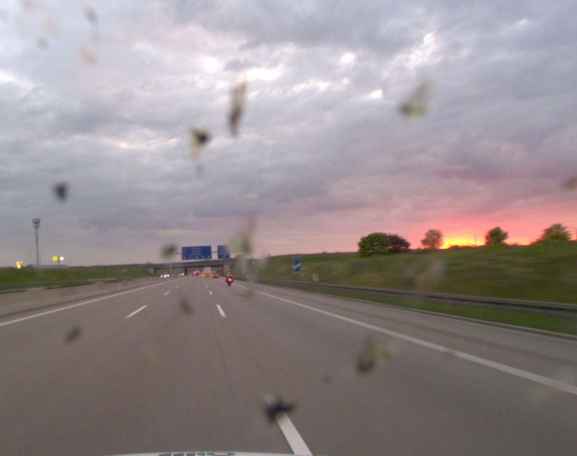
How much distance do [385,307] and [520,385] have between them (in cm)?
1414

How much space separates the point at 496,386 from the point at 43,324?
40.2 ft

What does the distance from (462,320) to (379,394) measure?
10074 mm

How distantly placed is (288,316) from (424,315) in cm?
428

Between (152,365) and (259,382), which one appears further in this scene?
(152,365)

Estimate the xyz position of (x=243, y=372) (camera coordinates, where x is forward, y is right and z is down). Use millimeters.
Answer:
(7118, -717, 2161)

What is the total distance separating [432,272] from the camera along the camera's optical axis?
2828 cm

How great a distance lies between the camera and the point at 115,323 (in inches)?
539

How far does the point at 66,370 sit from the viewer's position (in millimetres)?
6981

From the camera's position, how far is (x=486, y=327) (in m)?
13.6

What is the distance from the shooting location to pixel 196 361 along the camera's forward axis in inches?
315

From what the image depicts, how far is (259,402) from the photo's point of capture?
18.2 feet

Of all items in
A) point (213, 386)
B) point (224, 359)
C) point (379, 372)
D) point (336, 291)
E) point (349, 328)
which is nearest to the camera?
point (213, 386)

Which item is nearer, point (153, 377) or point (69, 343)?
point (153, 377)

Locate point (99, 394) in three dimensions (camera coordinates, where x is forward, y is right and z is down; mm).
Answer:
(5547, -2371, 2056)

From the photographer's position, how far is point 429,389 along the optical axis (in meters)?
6.42

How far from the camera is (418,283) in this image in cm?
2852

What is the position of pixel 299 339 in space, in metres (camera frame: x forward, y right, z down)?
(10.88, 0.16, 2.47)

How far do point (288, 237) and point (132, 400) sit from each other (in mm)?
42294

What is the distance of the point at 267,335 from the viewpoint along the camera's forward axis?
454 inches

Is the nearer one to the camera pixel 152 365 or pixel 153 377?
pixel 153 377

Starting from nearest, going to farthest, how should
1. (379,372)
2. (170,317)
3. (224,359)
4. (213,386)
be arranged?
(213,386)
(379,372)
(224,359)
(170,317)

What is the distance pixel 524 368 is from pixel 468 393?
2.28 meters
